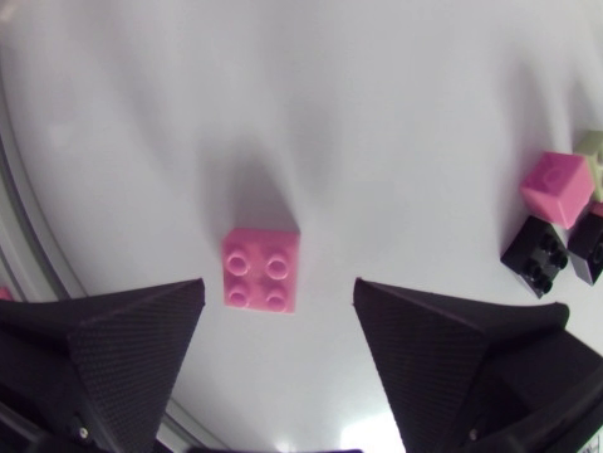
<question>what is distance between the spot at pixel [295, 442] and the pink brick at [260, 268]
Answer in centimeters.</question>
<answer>I get 16.5 centimeters.</answer>
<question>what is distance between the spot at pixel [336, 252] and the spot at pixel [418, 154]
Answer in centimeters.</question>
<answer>I get 5.9 centimeters.</answer>
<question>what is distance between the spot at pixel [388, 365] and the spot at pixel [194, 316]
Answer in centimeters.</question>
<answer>I get 7.2 centimeters.</answer>
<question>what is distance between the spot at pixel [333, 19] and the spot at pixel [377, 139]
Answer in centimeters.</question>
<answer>I get 5.8 centimeters.</answer>
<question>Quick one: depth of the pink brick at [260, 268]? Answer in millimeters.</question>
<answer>That's 114 millimeters.</answer>
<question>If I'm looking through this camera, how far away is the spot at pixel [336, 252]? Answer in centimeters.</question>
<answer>Around 13.1 centimeters.</answer>
